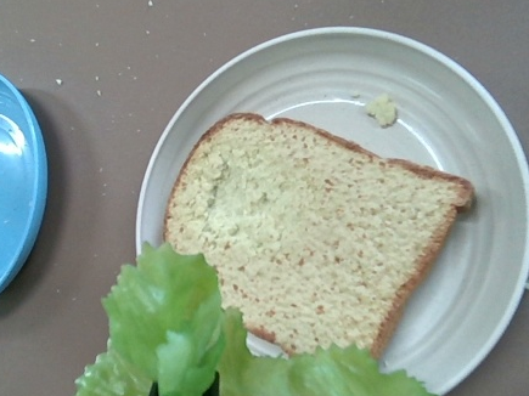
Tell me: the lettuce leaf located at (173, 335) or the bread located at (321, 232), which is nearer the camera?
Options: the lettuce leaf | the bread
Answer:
the lettuce leaf
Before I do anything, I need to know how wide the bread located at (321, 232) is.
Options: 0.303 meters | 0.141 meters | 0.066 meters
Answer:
0.141 meters
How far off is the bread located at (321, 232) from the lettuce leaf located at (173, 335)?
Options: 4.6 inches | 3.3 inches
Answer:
4.6 inches
